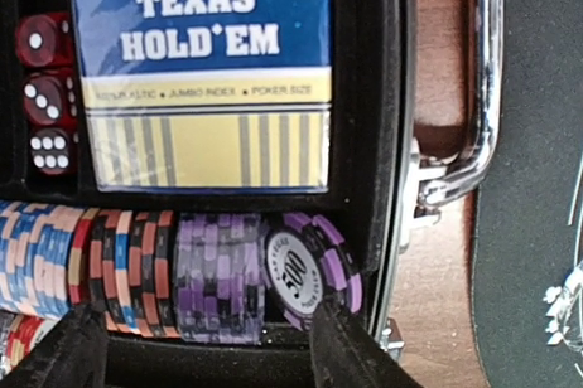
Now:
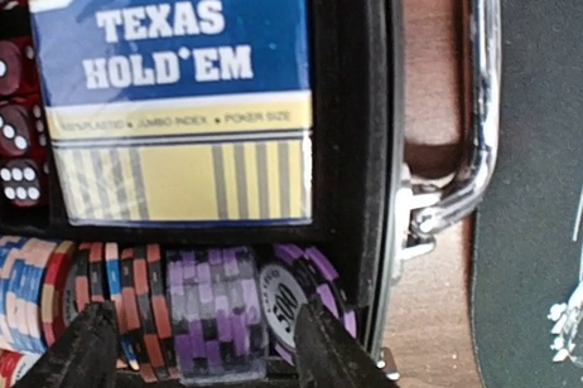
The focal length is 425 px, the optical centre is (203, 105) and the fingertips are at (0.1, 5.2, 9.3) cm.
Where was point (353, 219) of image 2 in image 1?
[366, 188]
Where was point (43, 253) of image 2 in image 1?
[71, 219]
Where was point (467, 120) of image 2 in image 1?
[471, 104]
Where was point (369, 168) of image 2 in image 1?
[381, 138]
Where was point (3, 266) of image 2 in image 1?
[31, 231]
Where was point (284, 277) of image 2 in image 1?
[293, 244]
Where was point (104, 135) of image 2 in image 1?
[137, 104]
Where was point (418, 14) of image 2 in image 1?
[428, 4]
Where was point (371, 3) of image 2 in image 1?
out of view
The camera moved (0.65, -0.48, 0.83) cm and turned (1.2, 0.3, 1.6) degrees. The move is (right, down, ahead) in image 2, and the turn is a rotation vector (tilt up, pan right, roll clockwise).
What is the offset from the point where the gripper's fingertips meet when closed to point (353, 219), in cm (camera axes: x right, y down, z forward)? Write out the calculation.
Same point in image 1: (366, 188)
Lens distortion: too large to triangulate
Estimated depth ≈ 9.1 cm
Right of the camera ≈ 3.4 cm
Down from the camera ≈ 2.6 cm
Offset = (right, down, depth) − fingertips = (3.4, 2.6, 9.1) − (0.1, 5.2, 9.3) = (3.3, -2.6, -0.2) cm
Would the fingertips close on that exact spot? no
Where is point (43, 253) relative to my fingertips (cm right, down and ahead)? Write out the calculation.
Same point in image 1: (71, 219)
Lens distortion: too large to triangulate
Estimated depth ≈ 10.8 cm
Right of the camera ≈ -4.5 cm
Down from the camera ≈ 4.1 cm
Offset = (right, down, depth) − fingertips = (-4.5, 4.1, 10.8) − (0.1, 5.2, 9.3) = (-4.6, -1.1, 1.5) cm
Would the fingertips close on that exact spot? no
